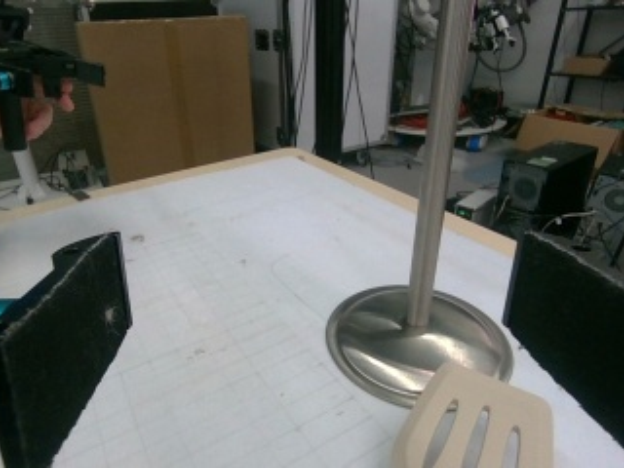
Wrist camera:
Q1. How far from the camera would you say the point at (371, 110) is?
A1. about 2754 mm

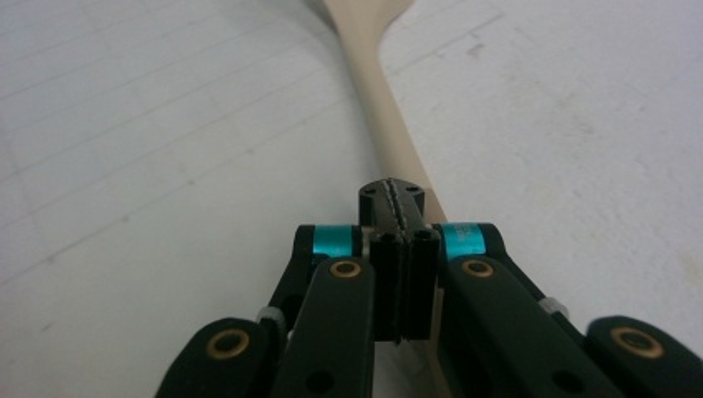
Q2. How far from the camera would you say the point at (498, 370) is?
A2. about 50 mm

